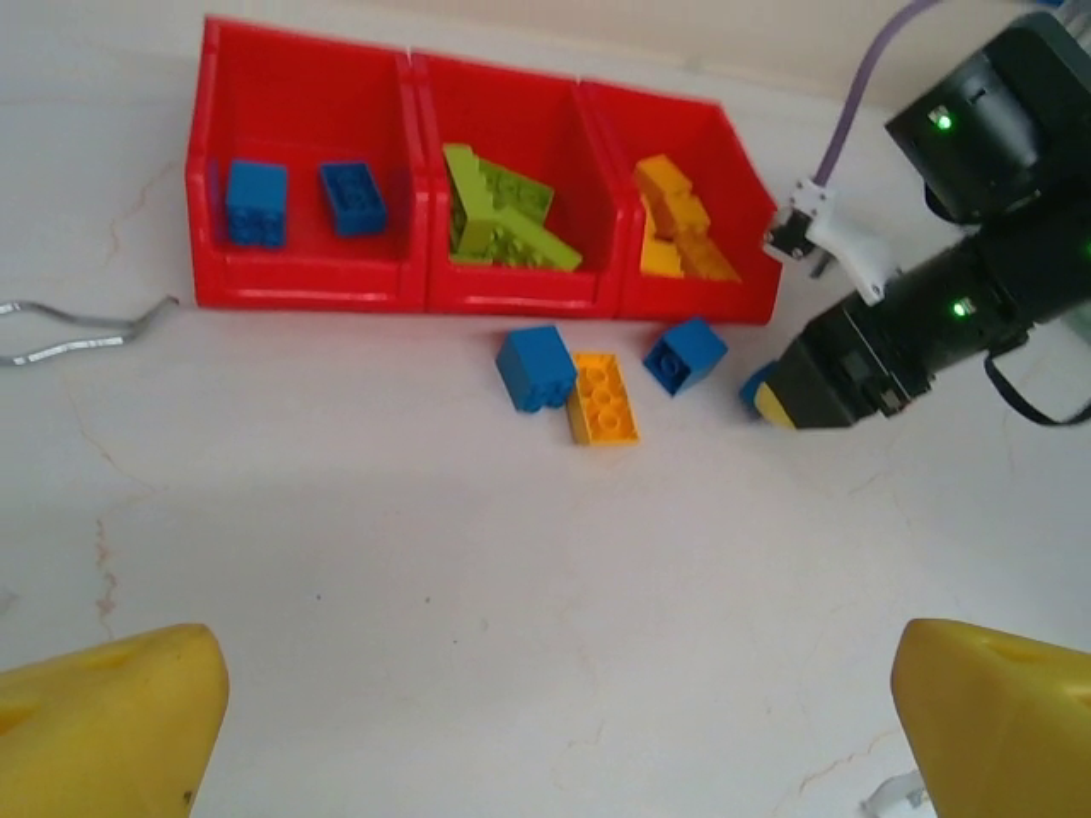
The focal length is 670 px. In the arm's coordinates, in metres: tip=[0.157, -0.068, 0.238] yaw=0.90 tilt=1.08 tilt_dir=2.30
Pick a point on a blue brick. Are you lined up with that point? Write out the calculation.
Blue brick: pixel (536, 365)
Going straight down, the gripper lands at: (389, 798)
Gap right in the image ≈ 0.053 m
Gap up in the image ≈ 0.216 m
Image right, in the arm's axes = (cos(yaw), sin(yaw)) = (cos(0.90), sin(0.90)) = (0.622, 0.783)
Image up, in the arm's axes = (-sin(yaw), cos(yaw)) = (-0.783, 0.622)
Move = gap right × image right + gap up × image up = 0.053 × (0.622, 0.783) + 0.216 × (-0.783, 0.622) = (-0.136, 0.176) m
New position = tip + move = (0.157, -0.068) + (-0.136, 0.176) = (0.021, 0.108) m
Distance to move = √((-0.136)² + 0.176²) = 0.222 m
Lined up (within 0.02 m)? 0.222 ≥ 0.02, so no
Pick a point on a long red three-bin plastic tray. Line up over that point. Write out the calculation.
Long red three-bin plastic tray: pixel (297, 101)
Going straight down, the gripper lands at: (389, 798)
Gap right in the image ≈ -0.113 m
Gap up in the image ≈ 0.387 m
Image right, in the arm's axes = (cos(yaw), sin(yaw)) = (cos(0.90), sin(0.90)) = (0.622, 0.783)
Image up, in the arm's axes = (-sin(yaw), cos(yaw)) = (-0.783, 0.622)
Move = gap right × image right + gap up × image up = -0.113 × (0.622, 0.783) + 0.387 × (-0.783, 0.622) = (-0.373, 0.152) m
New position = tip + move = (0.157, -0.068) + (-0.373, 0.152) = (-0.216, 0.084) m
Distance to move = √((-0.373)² + 0.152²) = 0.403 m
Lined up before the move (within 0.02 m)? 0.403 ≥ 0.02, so no
